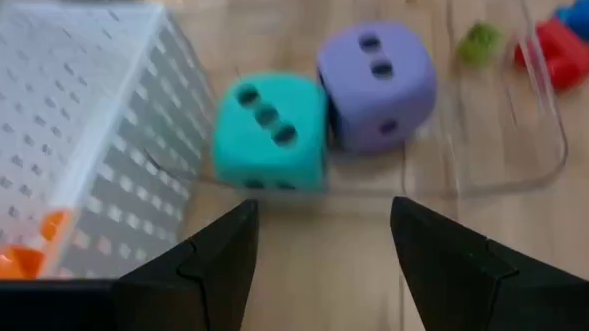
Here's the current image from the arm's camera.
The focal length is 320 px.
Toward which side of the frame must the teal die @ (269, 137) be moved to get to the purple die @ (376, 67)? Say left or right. right
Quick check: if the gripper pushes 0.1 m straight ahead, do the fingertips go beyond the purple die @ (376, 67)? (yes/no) no
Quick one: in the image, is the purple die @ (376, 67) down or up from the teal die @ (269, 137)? up
